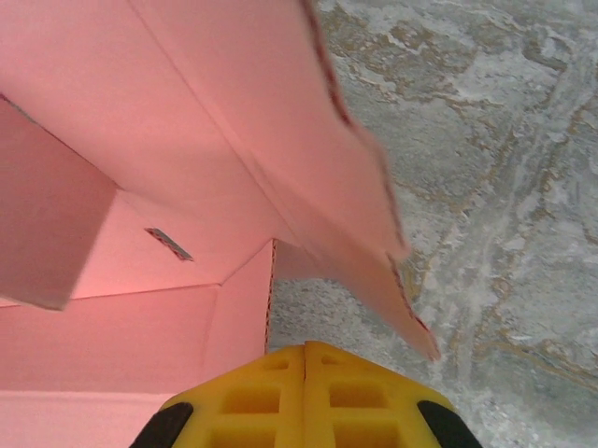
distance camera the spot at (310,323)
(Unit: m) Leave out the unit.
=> 0.203
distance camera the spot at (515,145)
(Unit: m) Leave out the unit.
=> 0.201
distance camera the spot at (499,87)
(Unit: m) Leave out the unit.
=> 0.204
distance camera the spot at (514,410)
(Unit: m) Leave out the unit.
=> 0.190
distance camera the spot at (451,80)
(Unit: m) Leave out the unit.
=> 0.207
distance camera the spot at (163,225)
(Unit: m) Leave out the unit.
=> 0.112
